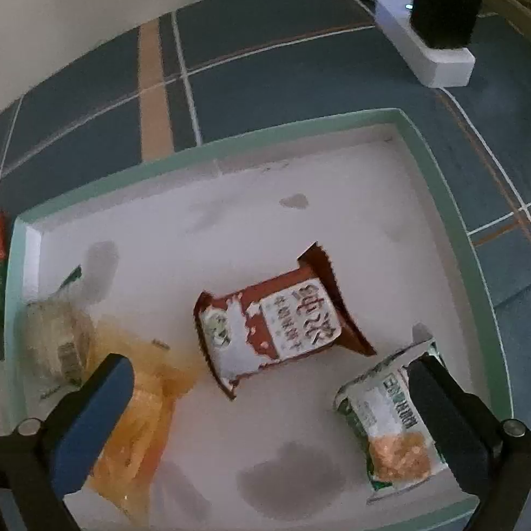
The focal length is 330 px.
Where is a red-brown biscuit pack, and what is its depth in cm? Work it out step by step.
Pixel: (276, 325)
Opposite edges: (205, 359), (342, 299)
Span in pixels = √((342 - 205)² + (359 - 299)²) = 150 px
Actual span ≈ 7.0 cm
Depth = focal length × actual span / span in pixels = 330 × 7.0 / 150 = 15.4 cm
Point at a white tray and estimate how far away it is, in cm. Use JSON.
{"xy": [437, 183], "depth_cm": 16.3}
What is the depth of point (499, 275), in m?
0.164
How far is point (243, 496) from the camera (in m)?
0.146
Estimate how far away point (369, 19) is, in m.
0.258
